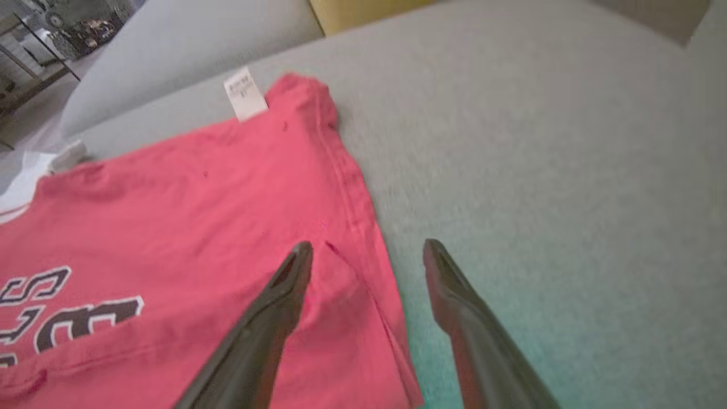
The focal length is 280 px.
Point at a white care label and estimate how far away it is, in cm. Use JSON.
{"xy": [248, 103], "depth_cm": 21.7}
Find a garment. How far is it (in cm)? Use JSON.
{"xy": [190, 212], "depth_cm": 19.4}
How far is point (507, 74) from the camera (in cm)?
21.6
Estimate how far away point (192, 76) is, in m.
0.493
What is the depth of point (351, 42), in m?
0.309
